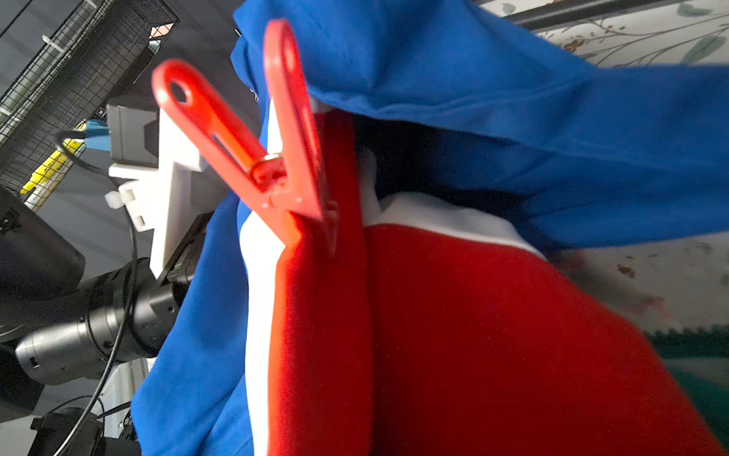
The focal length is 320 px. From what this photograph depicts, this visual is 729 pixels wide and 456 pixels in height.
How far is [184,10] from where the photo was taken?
563 millimetres

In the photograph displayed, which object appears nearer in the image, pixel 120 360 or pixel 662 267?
pixel 120 360

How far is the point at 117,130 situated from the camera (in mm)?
146

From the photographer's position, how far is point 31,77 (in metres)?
0.429

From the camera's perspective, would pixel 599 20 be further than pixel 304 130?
Yes

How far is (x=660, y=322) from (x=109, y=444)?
1.871 ft

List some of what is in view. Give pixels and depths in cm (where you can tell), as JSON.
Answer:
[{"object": "red clothespin", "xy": [296, 154], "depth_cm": 6.6}, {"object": "red fabric", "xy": [495, 352]}]

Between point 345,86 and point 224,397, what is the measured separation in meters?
0.136

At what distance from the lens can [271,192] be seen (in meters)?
0.073

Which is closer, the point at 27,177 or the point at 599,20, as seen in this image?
the point at 599,20

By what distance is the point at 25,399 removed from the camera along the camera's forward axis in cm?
17.7

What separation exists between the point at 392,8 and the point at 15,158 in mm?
670

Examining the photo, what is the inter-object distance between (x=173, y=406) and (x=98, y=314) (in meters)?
0.081

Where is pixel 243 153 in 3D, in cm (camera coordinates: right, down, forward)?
(-2.8, -1.6, 6.8)

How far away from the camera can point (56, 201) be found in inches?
19.64

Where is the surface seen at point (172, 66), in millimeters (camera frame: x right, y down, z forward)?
(-39, -31, 58)

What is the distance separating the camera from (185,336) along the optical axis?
139mm

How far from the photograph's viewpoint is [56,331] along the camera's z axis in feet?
0.541
